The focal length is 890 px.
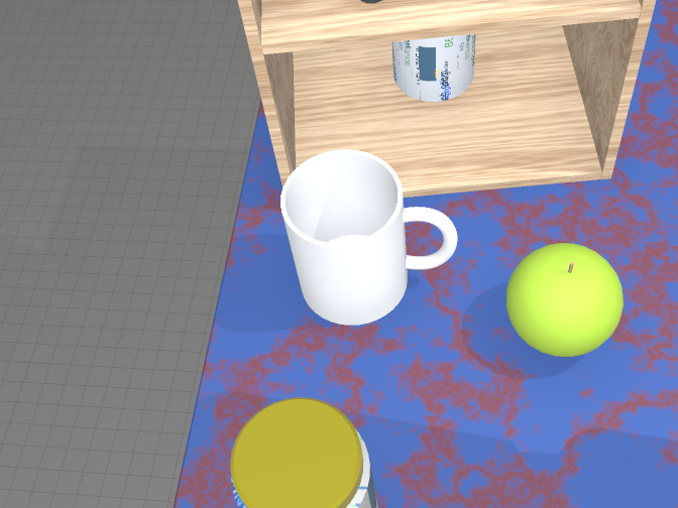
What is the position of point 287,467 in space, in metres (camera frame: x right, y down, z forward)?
(-0.026, 0.109, 0.453)

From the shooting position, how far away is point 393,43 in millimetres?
727

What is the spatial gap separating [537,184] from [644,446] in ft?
0.74

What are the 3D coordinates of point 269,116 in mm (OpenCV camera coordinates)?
(-49, -97, 629)

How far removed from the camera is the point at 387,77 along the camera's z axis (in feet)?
2.56

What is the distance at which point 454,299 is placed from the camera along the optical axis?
2.157 ft

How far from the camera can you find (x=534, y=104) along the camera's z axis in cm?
74.6

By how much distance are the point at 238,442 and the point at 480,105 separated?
40.4 cm

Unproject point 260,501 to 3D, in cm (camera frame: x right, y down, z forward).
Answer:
(-3.9, 12.4, 44.4)

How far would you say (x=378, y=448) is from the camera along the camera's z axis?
23.59 inches

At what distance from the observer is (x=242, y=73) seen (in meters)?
1.94

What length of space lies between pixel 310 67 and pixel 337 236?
0.612ft

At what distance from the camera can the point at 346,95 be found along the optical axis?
772 mm

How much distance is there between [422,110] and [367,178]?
150 millimetres

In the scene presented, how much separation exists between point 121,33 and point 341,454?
5.833 ft

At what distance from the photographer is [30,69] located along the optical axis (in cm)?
201.1

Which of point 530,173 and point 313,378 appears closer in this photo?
point 313,378

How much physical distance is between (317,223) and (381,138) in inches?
4.61

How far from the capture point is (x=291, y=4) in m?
0.59
